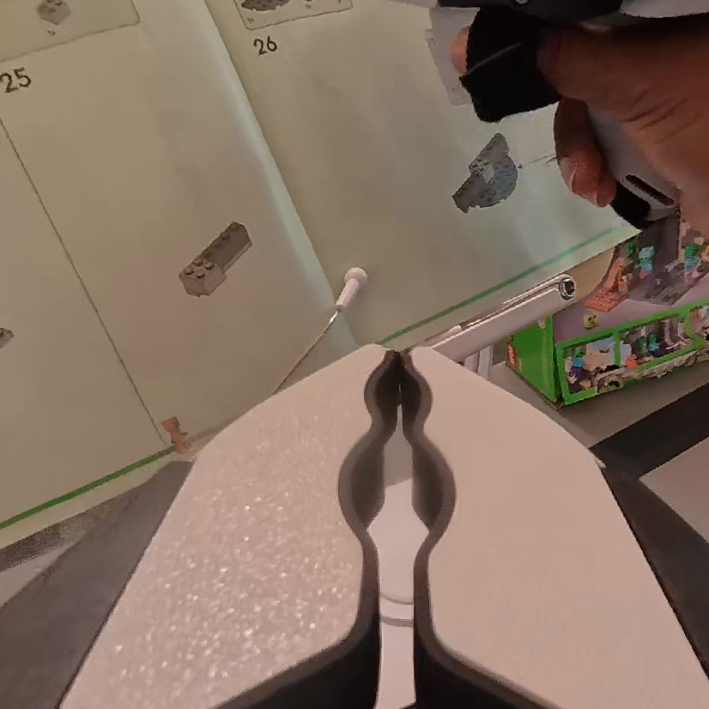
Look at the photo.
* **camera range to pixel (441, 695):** 68 mm
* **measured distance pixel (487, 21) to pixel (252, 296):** 130 mm
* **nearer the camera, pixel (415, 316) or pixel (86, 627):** pixel (86, 627)
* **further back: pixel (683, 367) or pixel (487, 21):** pixel (683, 367)
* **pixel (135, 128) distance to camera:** 269 mm
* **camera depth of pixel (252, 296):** 282 mm
